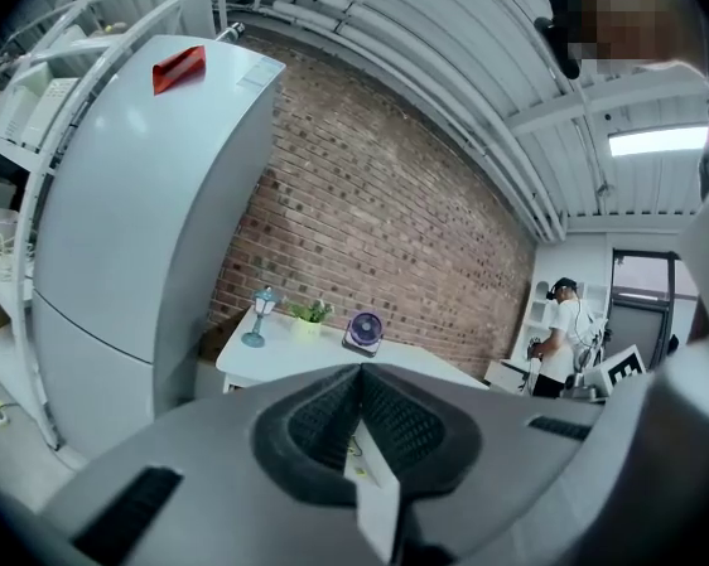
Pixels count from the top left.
depth from camera for pixel (322,266)
Report lengths in inches. Digits only.
40.4
What's the range from the camera to the desk at (312,344)? Report lengths in inches. Digits only.
29.2
Could you figure out which of pixel (201,362) and pixel (191,203) is farther away?
pixel (201,362)
Between pixel (439,260) and the desk at (312,344), what's the distance? Report lengths in inches. Digits only.
42.9
From where this photo was taken, how far away is pixel (439,260)? Report lengths in inches. Digits only.
53.0
